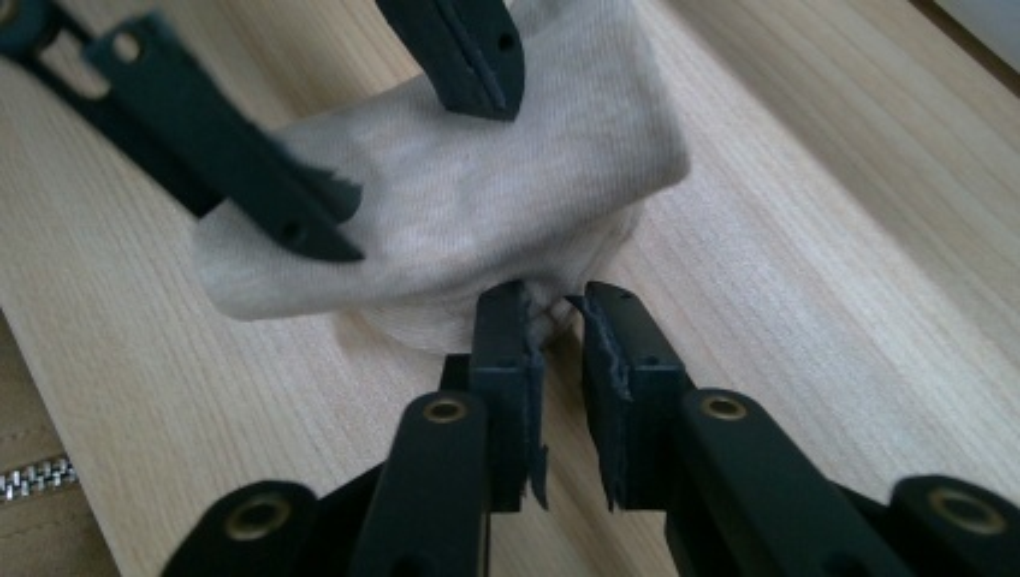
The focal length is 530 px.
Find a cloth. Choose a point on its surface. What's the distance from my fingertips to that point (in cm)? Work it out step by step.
Where the fingertips would meet: at (550, 318), depth ≈ 11.2 cm
Cloth: at (496, 205), depth ≈ 8.4 cm
Forward = object depth - fingertip depth = 8.4 - 11.2 = -2.8 cm
Right of the fingertips ≈ -1.1 cm
Down from the fingertips ≈ -2.0 cm
Distance = sqrt(forward^2 + right^2 + down^2) = sqrt((-2.8)^2 + (-1.1)^2 + (-2.0)^2) = 3.6 cm
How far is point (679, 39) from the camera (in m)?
0.128
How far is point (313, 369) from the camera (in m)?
0.116
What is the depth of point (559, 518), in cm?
10.6
